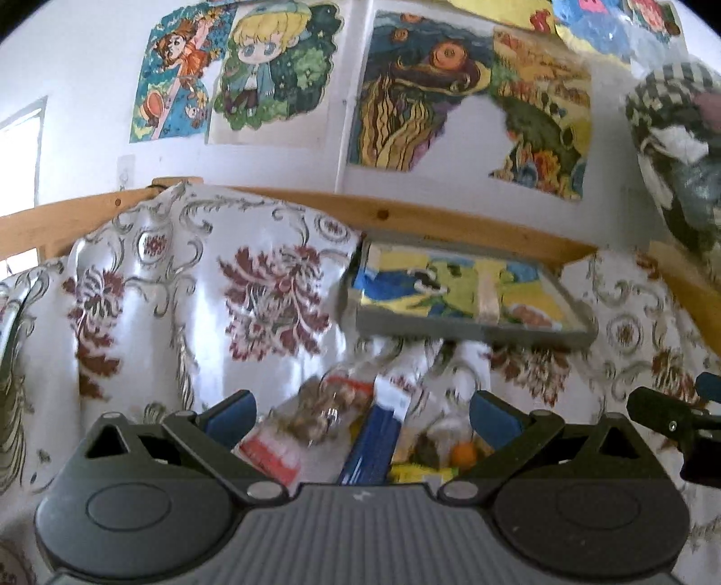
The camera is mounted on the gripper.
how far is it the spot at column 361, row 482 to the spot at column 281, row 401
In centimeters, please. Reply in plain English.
Approximately 11.4 cm.
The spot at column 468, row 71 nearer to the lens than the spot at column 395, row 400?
nope
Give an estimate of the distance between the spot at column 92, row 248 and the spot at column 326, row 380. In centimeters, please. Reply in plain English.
That's roughly 31.9 cm.
